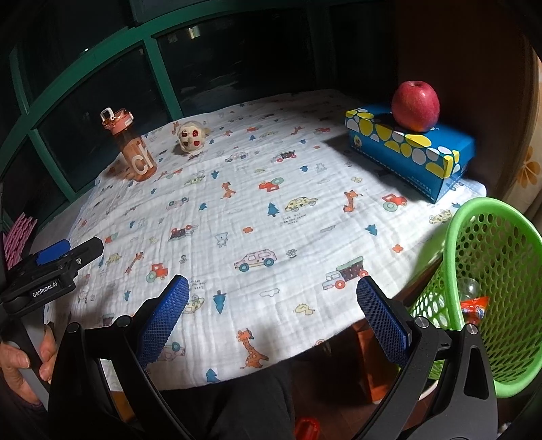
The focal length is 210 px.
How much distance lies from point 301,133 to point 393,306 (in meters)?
0.480

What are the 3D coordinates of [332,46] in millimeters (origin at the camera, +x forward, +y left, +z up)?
(601, -240, 690)

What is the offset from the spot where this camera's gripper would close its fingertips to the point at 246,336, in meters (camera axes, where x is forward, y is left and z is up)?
(0.067, 0.029, -0.089)

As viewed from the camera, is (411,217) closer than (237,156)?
Yes

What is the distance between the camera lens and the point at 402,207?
0.267 m

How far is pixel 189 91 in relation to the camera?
599mm

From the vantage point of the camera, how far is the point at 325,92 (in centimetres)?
68.5

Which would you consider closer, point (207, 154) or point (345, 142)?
point (345, 142)

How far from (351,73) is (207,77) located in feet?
1.755

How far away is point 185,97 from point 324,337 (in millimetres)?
787

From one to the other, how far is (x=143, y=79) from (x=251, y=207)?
63.5 cm

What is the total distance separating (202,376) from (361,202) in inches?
12.25

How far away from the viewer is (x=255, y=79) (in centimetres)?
65.5

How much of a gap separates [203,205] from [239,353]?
10.47 inches

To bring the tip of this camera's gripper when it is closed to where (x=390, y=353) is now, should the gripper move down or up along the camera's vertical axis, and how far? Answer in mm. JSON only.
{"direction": "down", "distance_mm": 20}

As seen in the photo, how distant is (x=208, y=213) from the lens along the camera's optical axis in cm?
35.1

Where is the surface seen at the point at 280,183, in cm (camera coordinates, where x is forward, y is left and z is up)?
(36.6, -1.5, 6.2)

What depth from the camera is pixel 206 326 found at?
0.690 feet

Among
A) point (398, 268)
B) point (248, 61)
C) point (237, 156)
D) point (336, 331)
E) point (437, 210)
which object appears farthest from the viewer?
point (248, 61)

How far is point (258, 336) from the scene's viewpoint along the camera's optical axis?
7.62 inches

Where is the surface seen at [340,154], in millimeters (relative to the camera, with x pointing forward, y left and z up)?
(393, -137, 129)

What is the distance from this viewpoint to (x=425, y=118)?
219mm

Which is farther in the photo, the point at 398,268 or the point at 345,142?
the point at 345,142

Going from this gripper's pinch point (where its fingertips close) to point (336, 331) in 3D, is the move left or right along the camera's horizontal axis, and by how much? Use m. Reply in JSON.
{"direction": "right", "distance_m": 0.063}

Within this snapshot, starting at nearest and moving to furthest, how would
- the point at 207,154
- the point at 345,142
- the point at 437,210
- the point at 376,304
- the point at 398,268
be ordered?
1. the point at 376,304
2. the point at 398,268
3. the point at 437,210
4. the point at 345,142
5. the point at 207,154

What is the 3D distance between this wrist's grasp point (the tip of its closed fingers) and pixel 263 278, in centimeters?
12.1

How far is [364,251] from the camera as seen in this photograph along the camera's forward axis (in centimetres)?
23.8
